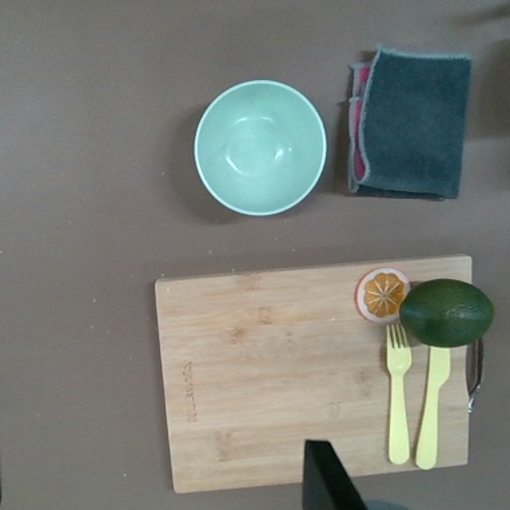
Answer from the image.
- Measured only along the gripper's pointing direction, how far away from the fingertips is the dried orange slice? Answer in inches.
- 14.2in
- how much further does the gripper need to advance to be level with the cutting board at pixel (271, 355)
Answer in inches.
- 14.5in
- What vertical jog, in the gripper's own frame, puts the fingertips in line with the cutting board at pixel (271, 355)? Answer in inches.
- Down 3.1in
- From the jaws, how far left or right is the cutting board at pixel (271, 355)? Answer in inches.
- Right 3.9in
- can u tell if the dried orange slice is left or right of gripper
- Right
